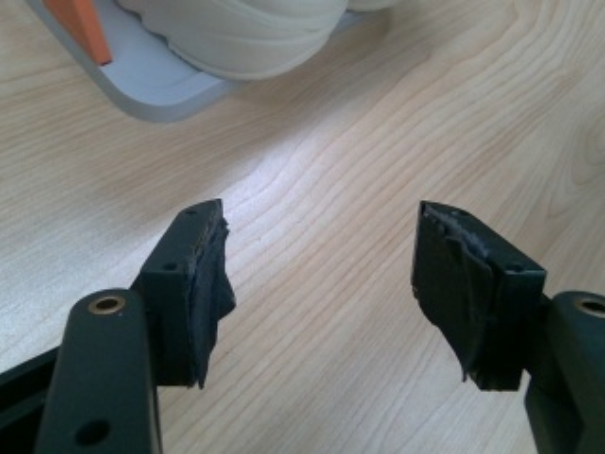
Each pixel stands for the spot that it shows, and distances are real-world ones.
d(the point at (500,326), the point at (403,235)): 13.8 cm.
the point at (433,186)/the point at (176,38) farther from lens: The point at (433,186).
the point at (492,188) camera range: 25.4 cm.
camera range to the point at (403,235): 21.3 cm.
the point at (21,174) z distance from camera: 15.0 cm.
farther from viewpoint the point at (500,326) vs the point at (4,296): The point at (4,296).
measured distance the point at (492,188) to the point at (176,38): 19.6 cm.
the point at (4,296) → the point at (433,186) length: 20.8 cm.
